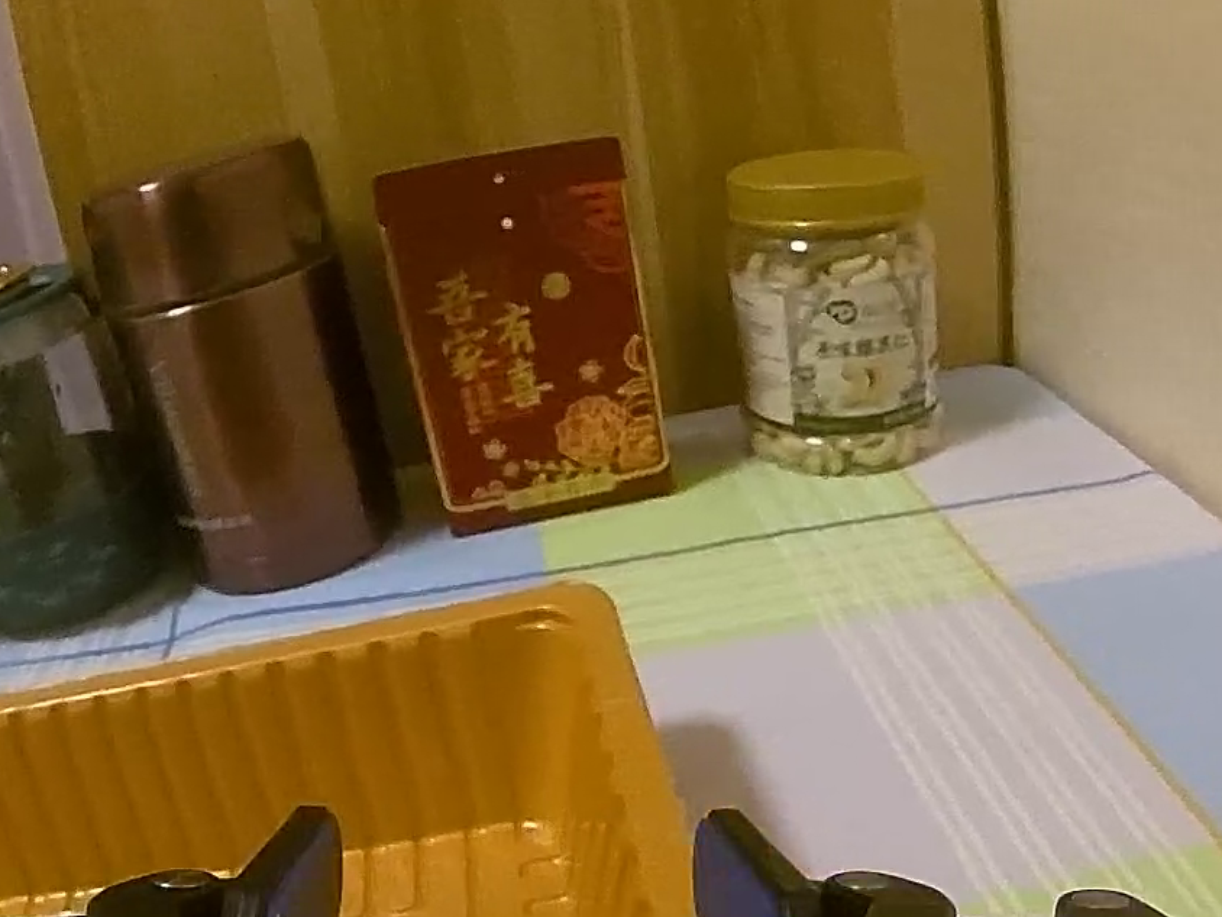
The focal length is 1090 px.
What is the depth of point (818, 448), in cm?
48.4
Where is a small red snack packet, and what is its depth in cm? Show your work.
Position in the image: (516, 286)
Edges: (408, 357), (642, 310)
Size in pixels = sqrt((642 - 408)**2 + (357 - 310)**2) = 239 px
Actual size ~ 10.3 cm
Depth = focal length * actual size / size in pixels = 1090 * 10.3 / 239 = 47.0 cm
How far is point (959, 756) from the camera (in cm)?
31.2
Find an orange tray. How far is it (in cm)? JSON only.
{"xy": [484, 756], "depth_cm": 31.7}
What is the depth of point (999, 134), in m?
0.518
